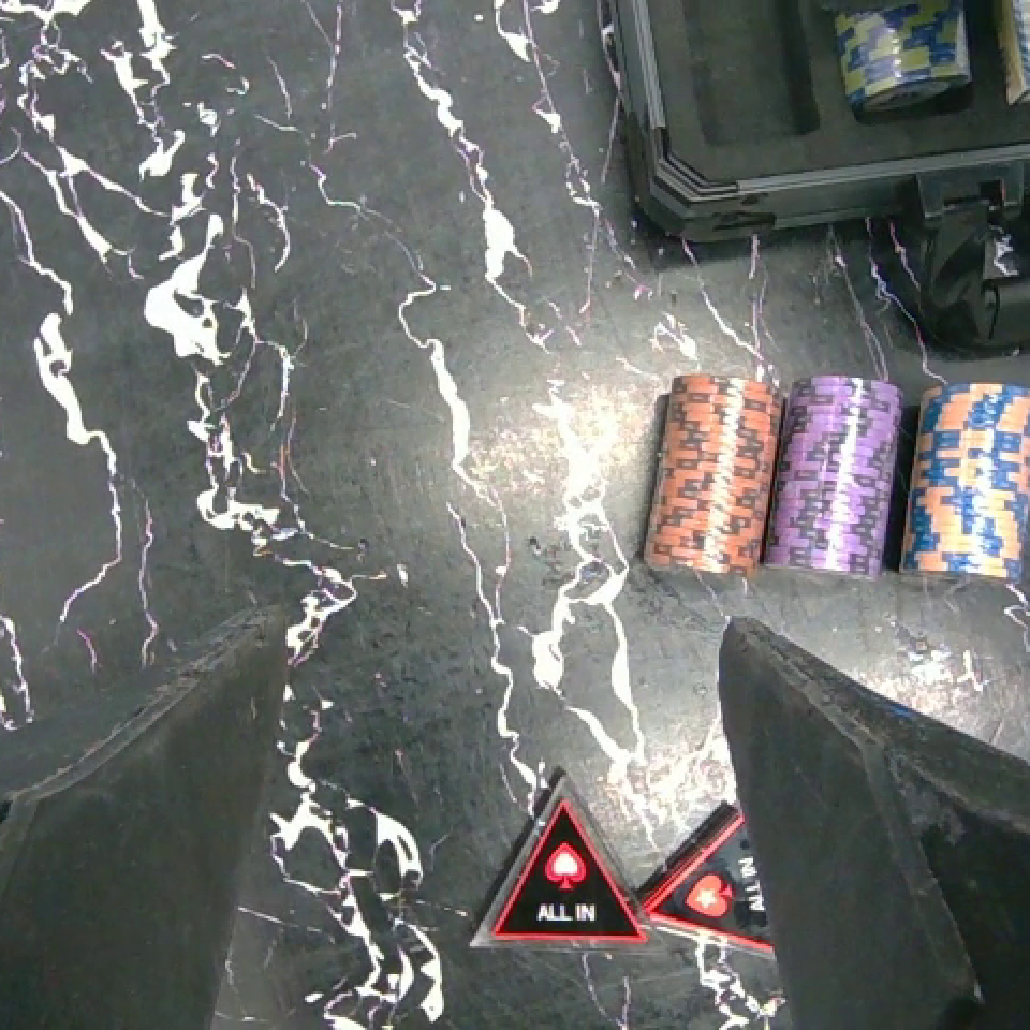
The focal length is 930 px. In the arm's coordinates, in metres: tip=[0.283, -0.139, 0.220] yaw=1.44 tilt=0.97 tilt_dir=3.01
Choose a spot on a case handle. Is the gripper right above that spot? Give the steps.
Case handle: at (988, 316)
Going straight down, the gripper lands at: (502, 618)
Offset right in the picture ≈ 0.177 m
Offset up in the picture ≈ 0.111 m
Picture right, in the arm's axes = (cos(yaw), sin(yaw)) = (cos(1.44), sin(1.44)) = (0.130, 0.991)
Picture up, in the arm's axes = (-sin(yaw), cos(yaw)) = (-0.991, 0.130)
Move = offset right × picture right + offset up × picture up = 0.177 × (0.130, 0.991) + 0.111 × (-0.991, 0.130) = (-0.087, 0.190) m
Goal = tip + move = (0.283, -0.139) + (-0.087, 0.190) = (0.196, 0.051) m
Distance to move = √((-0.087)² + 0.190²) = 0.209 m
Lined up (within 0.02 m)? 0.209 ≥ 0.02, so no
